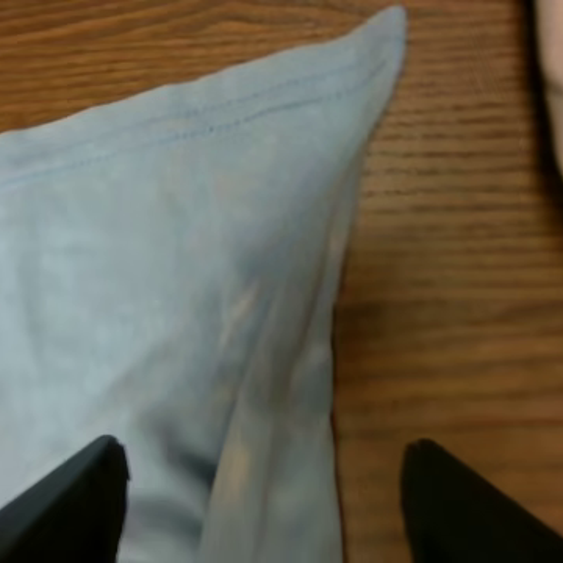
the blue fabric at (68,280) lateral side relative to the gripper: left
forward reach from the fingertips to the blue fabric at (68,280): 6.8 cm
